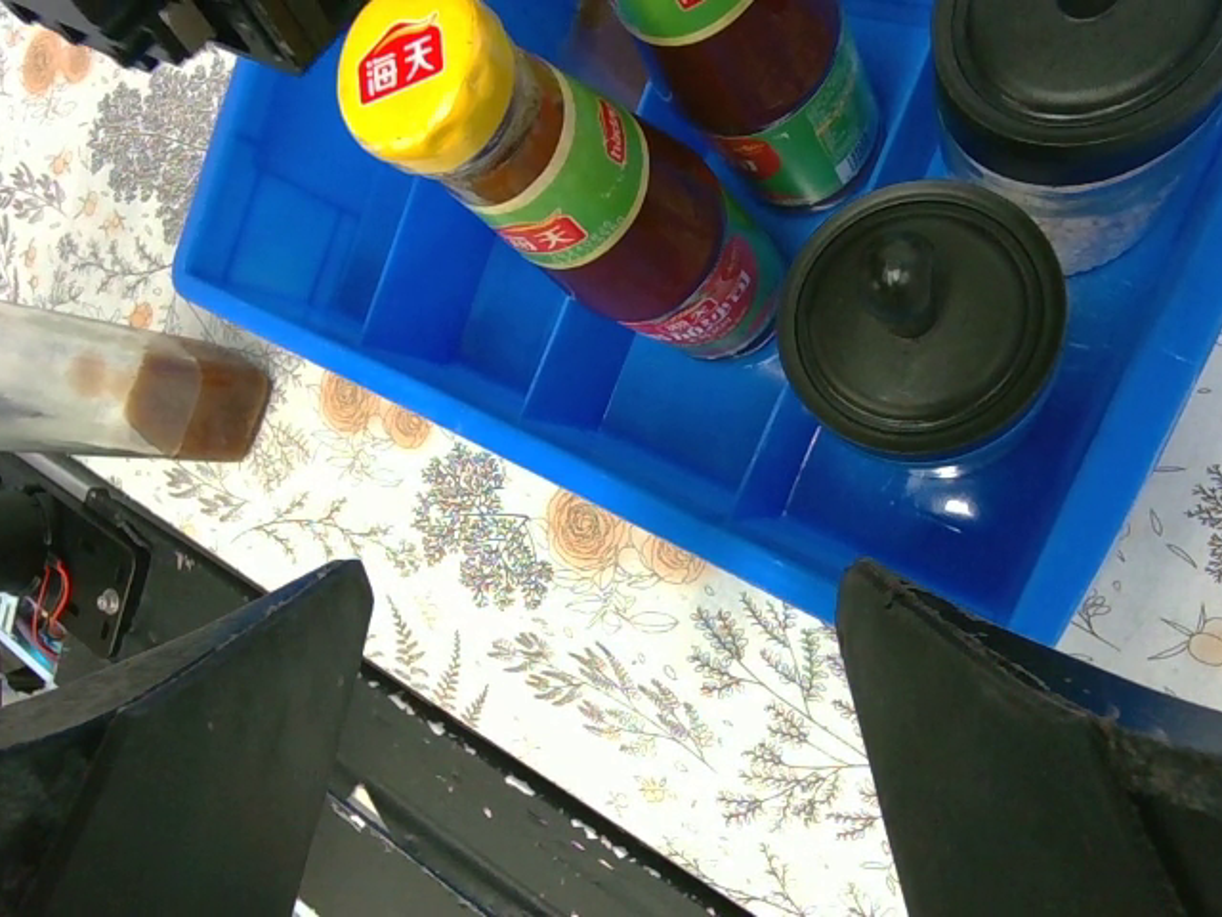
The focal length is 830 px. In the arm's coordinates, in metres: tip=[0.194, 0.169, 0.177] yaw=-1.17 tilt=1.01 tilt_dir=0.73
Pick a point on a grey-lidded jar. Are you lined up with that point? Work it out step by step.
Grey-lidded jar: pixel (1081, 81)
Where the gripper would land if lowered straight down: (749, 549)
Error right in the image ≈ 0.082 m
Error up in the image ≈ 0.098 m
Image right, in the arm's axes = (cos(yaw), sin(yaw)) = (cos(-1.17), sin(-1.17)) = (0.390, -0.921)
Image up, in the arm's axes = (-sin(yaw), cos(yaw)) = (0.921, 0.390)
Move = error right × image right + error up × image up = 0.082 × (0.390, -0.921) + 0.098 × (0.921, 0.390) = (0.122, -0.037) m
Goal = tip + move = (0.194, 0.169) + (0.122, -0.037) = (0.316, 0.132) m
Length of the move = √(0.122² + (-0.037)²) = 0.127 m
Lined up (within 0.02 m)? 0.127 ≥ 0.02, so no
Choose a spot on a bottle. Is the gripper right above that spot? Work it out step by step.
Bottle: pixel (587, 186)
Where the gripper would land if lowered straight down: (749, 549)
Error right in the image ≈ -0.012 m
Error up in the image ≈ 0.080 m
Image right, in the arm's axes = (cos(yaw), sin(yaw)) = (cos(-1.17), sin(-1.17)) = (0.390, -0.921)
Image up, in the arm's axes = (-sin(yaw), cos(yaw)) = (0.921, 0.390)
Move = error right × image right + error up × image up = -0.012 × (0.390, -0.921) + 0.080 × (0.921, 0.390) = (0.069, 0.042) m
Goal = tip + move = (0.194, 0.169) + (0.069, 0.042) = (0.263, 0.211) m
Length of the move = √(0.069² + 0.042²) = 0.081 m
Lined up (within 0.02 m)? 0.081 ≥ 0.02, so no
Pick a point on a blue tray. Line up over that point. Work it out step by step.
Blue tray: pixel (340, 258)
Where the gripper would land if lowered straight down: (749, 549)
Error right in the image ≈ -0.224 m
Error up in the image ≈ 0.133 m
Image right, in the arm's axes = (cos(yaw), sin(yaw)) = (cos(-1.17), sin(-1.17)) = (0.390, -0.921)
Image up, in the arm's axes = (-sin(yaw), cos(yaw)) = (0.921, 0.390)
Move = error right × image right + error up × image up = -0.224 × (0.390, -0.921) + 0.133 × (0.921, 0.390) = (0.035, 0.258) m
Goal = tip + move = (0.194, 0.169) + (0.035, 0.258) = (0.229, 0.427) m
Length of the move = √(0.035² + 0.258²) = 0.260 m
Lined up to begin with (within 0.02 m)? 0.260 ≥ 0.02, so no
